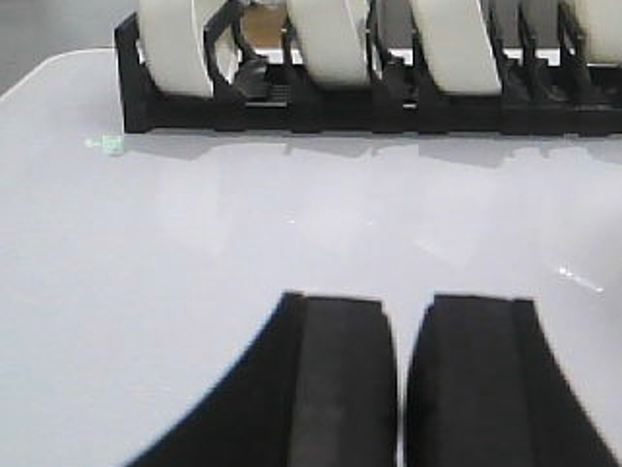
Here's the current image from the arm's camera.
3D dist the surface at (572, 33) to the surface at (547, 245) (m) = 0.235
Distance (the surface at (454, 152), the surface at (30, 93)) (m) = 0.362
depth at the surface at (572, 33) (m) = 0.698
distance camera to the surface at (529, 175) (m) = 0.624
